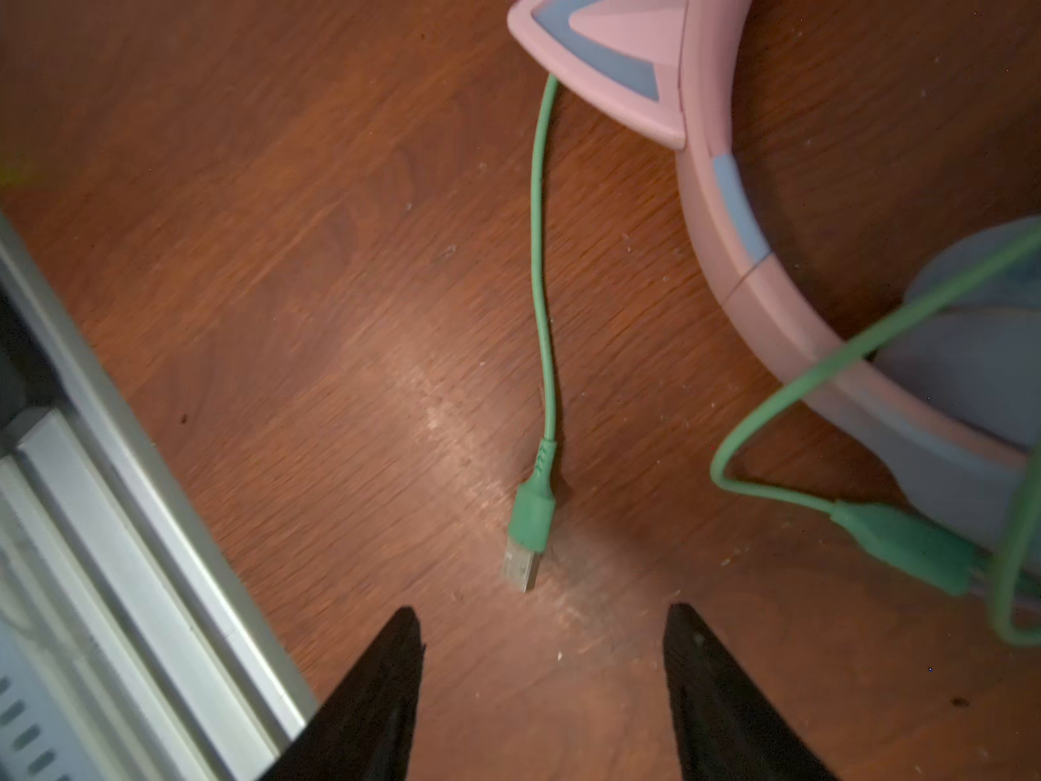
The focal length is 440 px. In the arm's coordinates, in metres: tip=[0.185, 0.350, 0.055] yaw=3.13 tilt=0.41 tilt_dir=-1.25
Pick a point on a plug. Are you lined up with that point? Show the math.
Plug: pixel (527, 534)
Spot straight below the gripper: (558, 534)
Error right in the image ≈ -0.009 m
Error up in the image ≈ 0.001 m
Image right, in the arm's axes = (cos(yaw), sin(yaw)) = (cos(3.13), sin(3.13)) = (-1.000, 0.012)
Image up, in the arm's axes = (-sin(yaw), cos(yaw)) = (-0.012, -1.000)
Move = error right * image right + error up * image up = -0.009 * (-1.000, 0.012) + 0.001 * (-0.012, -1.000) = (0.009, -0.001) m
Goal = tip + move = (0.185, 0.350) + (0.009, -0.001) = (0.194, 0.349) m
Length of the move = sqrt(0.009^2 + (-0.001)^2) = 0.009 m
Lined up (within 0.02 m)? 0.009 < 0.02, so yes
